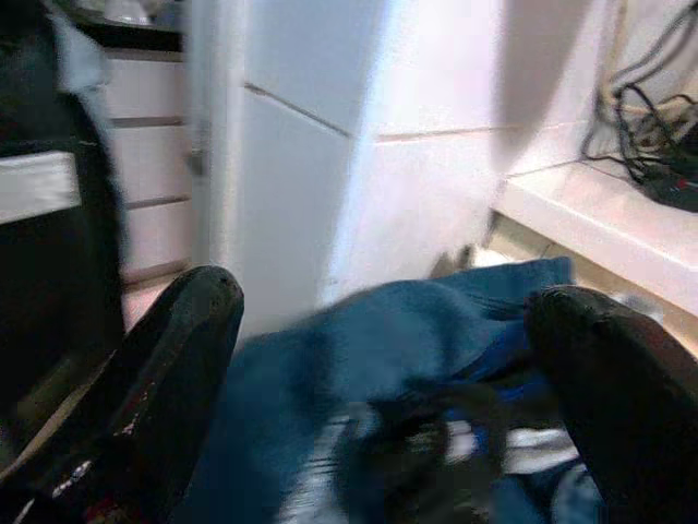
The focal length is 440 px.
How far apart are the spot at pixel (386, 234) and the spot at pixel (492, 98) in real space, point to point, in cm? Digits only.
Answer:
12.9
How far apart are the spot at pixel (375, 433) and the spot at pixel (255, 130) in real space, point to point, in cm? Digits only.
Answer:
22.6
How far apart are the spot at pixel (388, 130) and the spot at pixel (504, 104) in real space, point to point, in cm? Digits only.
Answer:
13.4
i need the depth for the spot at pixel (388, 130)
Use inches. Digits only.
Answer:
10.5
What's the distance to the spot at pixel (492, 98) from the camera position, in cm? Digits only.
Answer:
33.0
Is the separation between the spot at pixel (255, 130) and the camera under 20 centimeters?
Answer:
no
